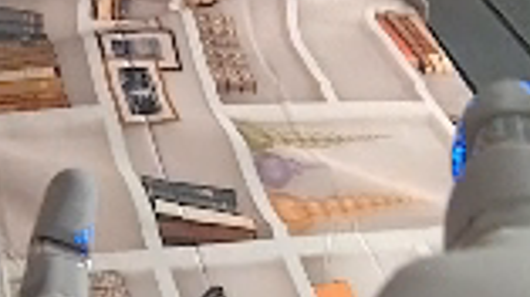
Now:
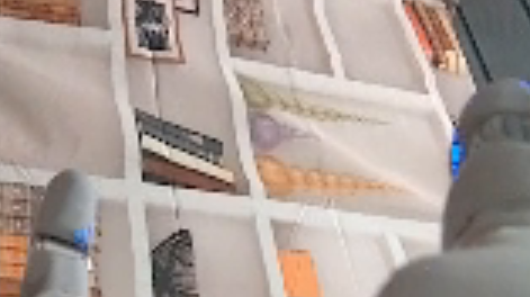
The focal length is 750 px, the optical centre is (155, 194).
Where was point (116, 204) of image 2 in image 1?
[142, 276]
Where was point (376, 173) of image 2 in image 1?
[391, 188]
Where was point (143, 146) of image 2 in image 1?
[157, 212]
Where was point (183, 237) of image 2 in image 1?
[217, 294]
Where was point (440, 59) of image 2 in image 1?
[424, 63]
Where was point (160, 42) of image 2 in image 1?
[150, 105]
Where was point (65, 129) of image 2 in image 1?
hidden
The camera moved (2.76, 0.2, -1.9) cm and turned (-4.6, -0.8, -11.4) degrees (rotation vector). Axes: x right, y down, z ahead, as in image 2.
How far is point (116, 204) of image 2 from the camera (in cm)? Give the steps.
Same point in image 1: (142, 276)
Lens distortion: small, but non-square pixels can throw off triangulation
Estimated depth ≈ 74.4 cm
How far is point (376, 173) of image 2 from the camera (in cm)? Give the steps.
Same point in image 1: (391, 188)
Lens distortion: small
Without the rotation = (391, 188) rotated by (4.6, 0.8, 11.4) degrees = (405, 176)
Shift in x = 405 - 376 = 29 px
Pixels from centre = 405 - 155 = 250 px
Depth = (focal length × move right - pixels from centre × move ahead) / shift = (750 × 2.76 - 250 × (-1.9)) / 29 = (2070 - (-475)) / 29 = 2545 / 29 = 87.8 cm
